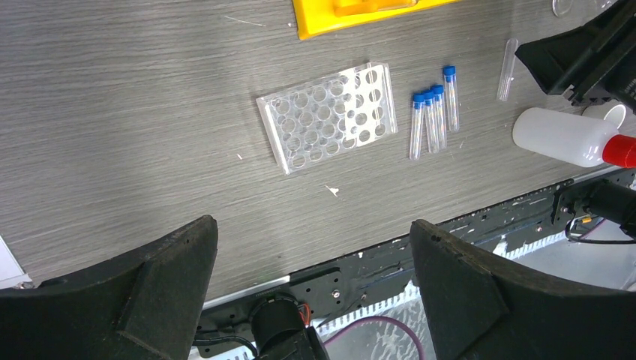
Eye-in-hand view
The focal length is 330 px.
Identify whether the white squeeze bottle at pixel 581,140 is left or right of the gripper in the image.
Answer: Right for the white squeeze bottle at pixel 581,140.
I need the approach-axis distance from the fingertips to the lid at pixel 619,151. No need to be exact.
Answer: 17 centimetres more.
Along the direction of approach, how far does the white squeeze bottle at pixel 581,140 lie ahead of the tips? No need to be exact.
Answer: 20 centimetres ahead.
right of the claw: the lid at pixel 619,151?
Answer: yes
